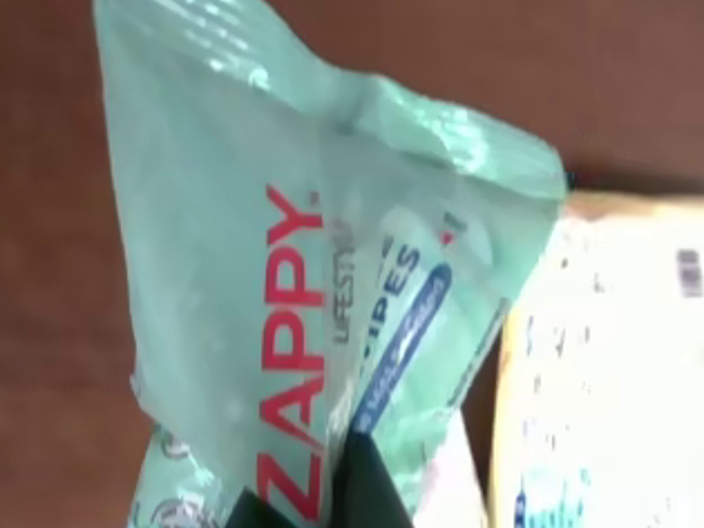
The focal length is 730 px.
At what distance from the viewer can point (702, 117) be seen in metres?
0.40

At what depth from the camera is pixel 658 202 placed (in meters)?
0.38

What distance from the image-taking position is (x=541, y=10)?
38.8 centimetres

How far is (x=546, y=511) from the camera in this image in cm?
36.4

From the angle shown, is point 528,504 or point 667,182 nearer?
point 528,504

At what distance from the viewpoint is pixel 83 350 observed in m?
0.37

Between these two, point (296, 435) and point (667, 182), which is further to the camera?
point (667, 182)

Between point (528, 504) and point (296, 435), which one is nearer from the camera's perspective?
point (296, 435)

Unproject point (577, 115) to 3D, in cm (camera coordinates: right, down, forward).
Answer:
(12.2, -8.1, 39.4)

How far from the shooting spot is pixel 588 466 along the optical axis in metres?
0.36

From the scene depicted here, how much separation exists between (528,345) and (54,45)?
28.3 cm

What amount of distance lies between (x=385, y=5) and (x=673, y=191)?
0.617ft

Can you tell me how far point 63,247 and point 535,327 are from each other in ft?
0.79

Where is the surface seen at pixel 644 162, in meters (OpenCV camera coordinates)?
(0.160, -0.056, 0.401)

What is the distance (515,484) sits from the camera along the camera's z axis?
36.5 centimetres

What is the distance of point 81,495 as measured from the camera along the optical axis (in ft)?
1.23

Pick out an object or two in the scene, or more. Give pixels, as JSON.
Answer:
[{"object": "green wipes pack", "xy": [278, 240]}]

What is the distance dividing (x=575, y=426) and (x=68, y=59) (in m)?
0.31
